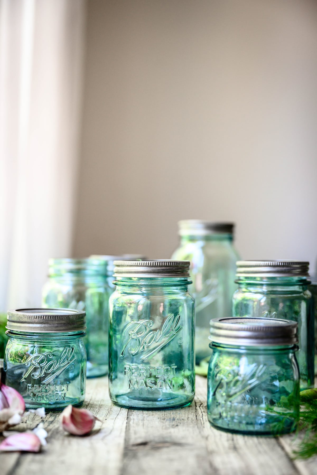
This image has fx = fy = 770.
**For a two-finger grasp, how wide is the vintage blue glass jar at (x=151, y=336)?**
about 7.7cm

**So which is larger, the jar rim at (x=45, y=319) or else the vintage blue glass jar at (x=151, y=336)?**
the vintage blue glass jar

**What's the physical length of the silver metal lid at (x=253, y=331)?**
about 7.2cm

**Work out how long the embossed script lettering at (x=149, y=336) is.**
about 5.8cm

